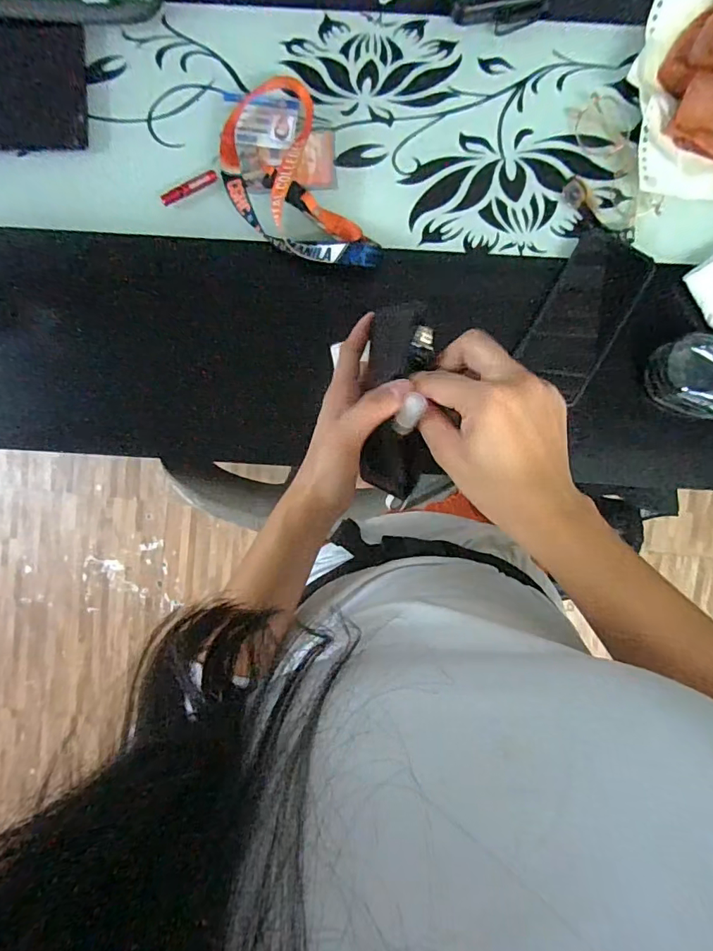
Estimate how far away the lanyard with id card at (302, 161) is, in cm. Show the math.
Edge pixels: (278, 76), (359, 268)
True span ~ 21.0 cm
Span in the image = sqrt((359 - 278)**2 + (268 - 76)**2) = 208 px
Focal length ~ 490 px
Depth = focal length * true span / span in the image = 490 * 21.0 / 208 = 49.5 cm
